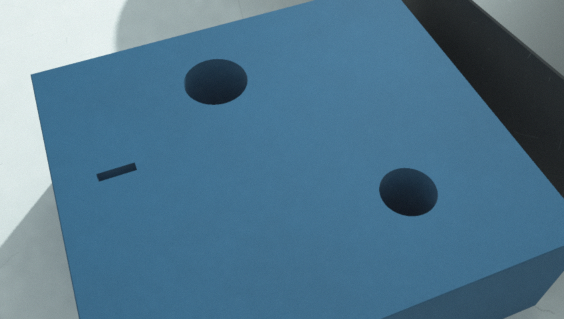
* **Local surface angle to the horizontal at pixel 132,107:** 0 degrees
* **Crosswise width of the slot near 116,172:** 0.4 centimetres
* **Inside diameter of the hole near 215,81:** 2.9 centimetres
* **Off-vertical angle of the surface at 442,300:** 0 degrees
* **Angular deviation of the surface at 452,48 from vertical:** 0 degrees
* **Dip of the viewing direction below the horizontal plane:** 53 degrees
